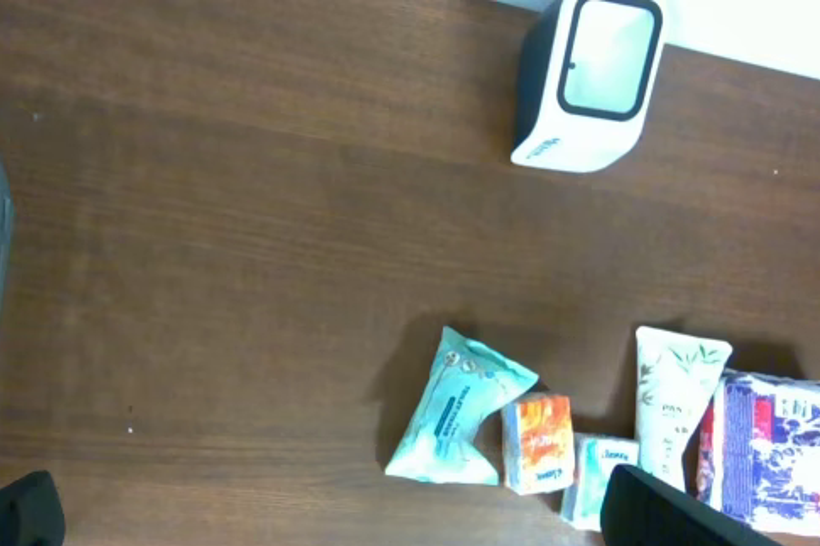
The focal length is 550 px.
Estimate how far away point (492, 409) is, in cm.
41.9
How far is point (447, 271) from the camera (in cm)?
45.8
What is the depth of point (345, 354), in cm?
43.9
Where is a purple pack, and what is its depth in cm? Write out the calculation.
Location: (787, 428)
Edges: (781, 531), (794, 381)
Size in the image = √((794 - 781)² + (531 - 381)²) = 151 px
Physical size ≈ 12.3 cm
Depth = focal length × physical size / size in the image = 550 × 12.3 / 151 = 44.8 cm
